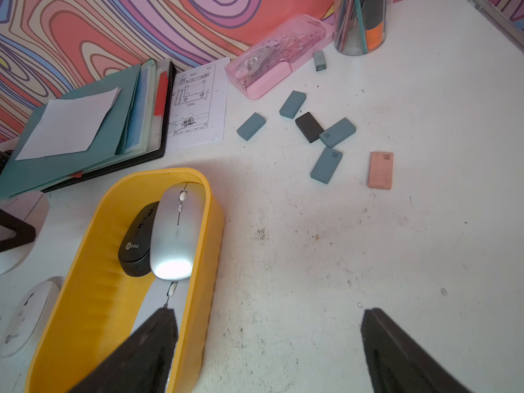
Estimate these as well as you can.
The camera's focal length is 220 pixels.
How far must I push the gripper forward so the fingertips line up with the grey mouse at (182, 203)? 16.8 centimeters
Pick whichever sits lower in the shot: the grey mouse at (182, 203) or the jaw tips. The jaw tips
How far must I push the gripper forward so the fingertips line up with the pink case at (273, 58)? 41.6 centimeters
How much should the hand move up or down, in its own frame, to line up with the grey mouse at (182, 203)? Down: 3.8 centimeters
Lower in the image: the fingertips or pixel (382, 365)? Pixel (382, 365)
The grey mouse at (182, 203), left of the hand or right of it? Left
